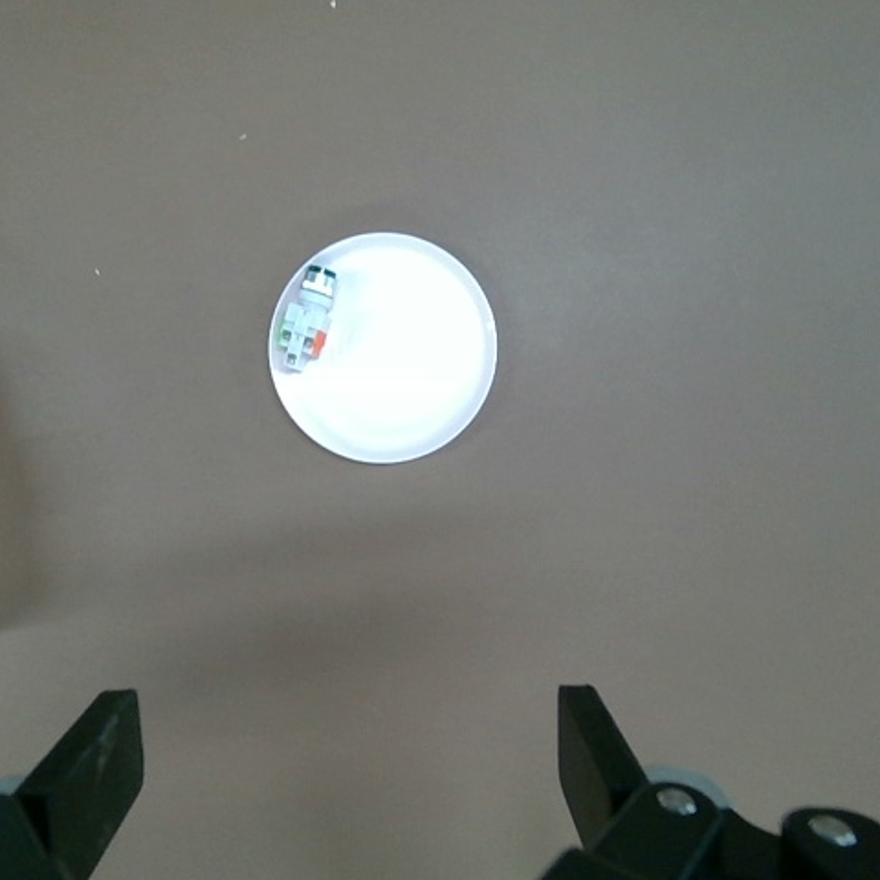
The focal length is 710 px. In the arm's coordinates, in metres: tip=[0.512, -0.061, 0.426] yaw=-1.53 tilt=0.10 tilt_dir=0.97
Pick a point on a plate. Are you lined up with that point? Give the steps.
Plate: at (398, 380)
Spot straight below the gripper: (421, 485)
Gap right in the picture ≈ -0.017 m
Gap up in the picture ≈ 0.088 m
Picture right, in the arm's axes = (cos(yaw), sin(yaw)) = (cos(-1.53), sin(-1.53)) = (0.041, -0.999)
Picture up, in the arm's axes = (-sin(yaw), cos(yaw)) = (0.999, 0.041)
Move = gap right × picture right + gap up × picture up = -0.017 × (0.041, -0.999) + 0.088 × (0.999, 0.041) = (0.087, 0.021) m
Target = tip + move = (0.512, -0.061) + (0.087, 0.021) = (0.599, -0.040) m
Length of the move = √(0.087² + 0.021²) = 0.089 m
Lined up (within 0.02 m)? 0.089 ≥ 0.02, so no
